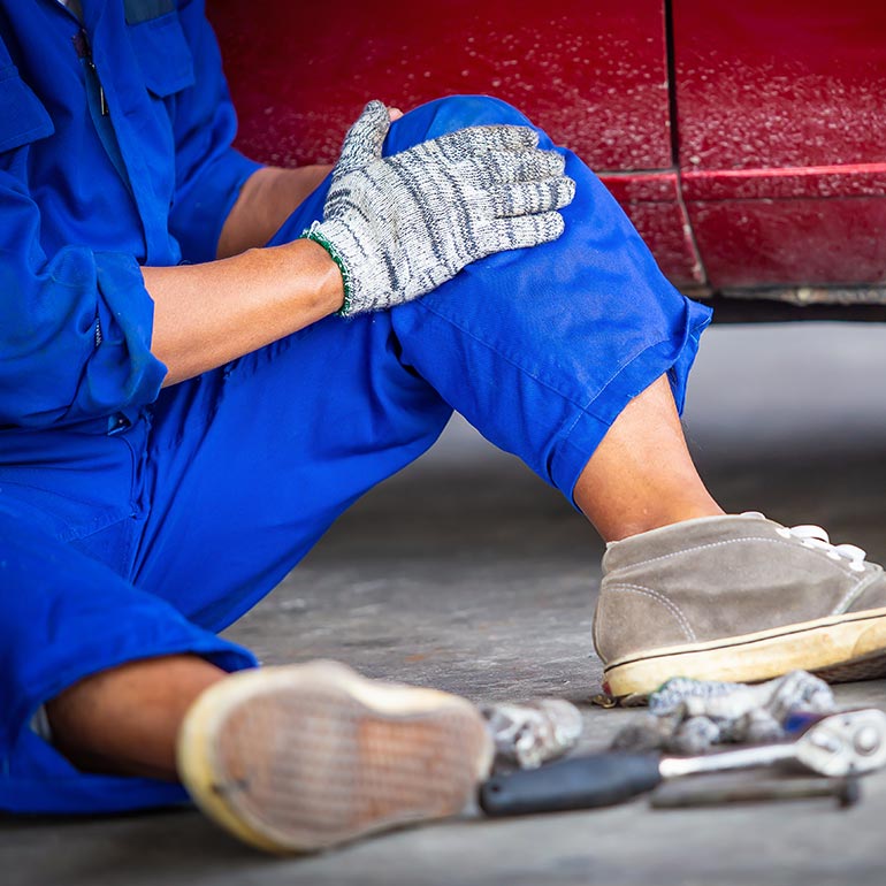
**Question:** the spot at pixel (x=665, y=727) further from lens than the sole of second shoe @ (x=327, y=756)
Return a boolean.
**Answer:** true

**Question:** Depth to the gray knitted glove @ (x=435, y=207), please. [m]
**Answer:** 1.67

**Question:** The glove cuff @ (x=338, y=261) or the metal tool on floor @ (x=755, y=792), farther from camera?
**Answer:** glove cuff

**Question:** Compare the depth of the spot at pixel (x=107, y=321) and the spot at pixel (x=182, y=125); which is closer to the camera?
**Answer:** spot at pixel (x=107, y=321)

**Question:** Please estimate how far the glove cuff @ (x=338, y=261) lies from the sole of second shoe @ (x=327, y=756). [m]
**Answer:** 0.50

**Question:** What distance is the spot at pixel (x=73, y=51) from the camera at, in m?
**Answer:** 1.74

